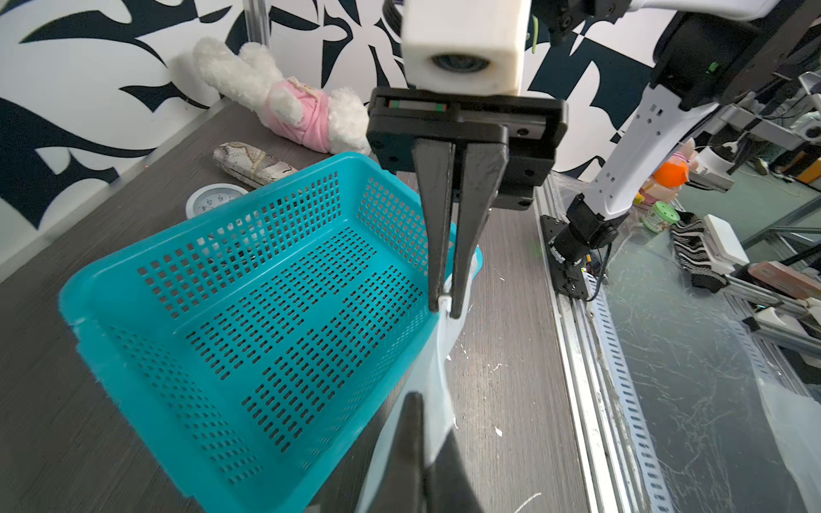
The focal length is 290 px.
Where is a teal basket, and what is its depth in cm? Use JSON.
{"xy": [252, 326], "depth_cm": 35.4}
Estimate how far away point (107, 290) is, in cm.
24.9
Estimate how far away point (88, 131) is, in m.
0.382
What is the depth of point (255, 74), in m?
0.494
